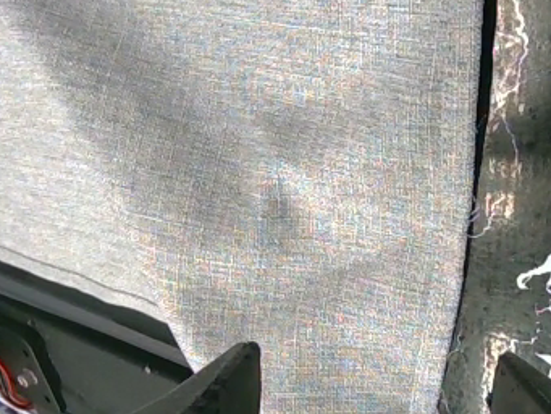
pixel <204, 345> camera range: 22 centimeters
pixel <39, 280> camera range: 40 centimeters
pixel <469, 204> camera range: 18 centimeters
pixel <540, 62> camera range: 15 centimeters
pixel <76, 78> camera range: 23 centimeters
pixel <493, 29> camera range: 16 centimeters
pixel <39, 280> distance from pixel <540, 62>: 33 centimeters
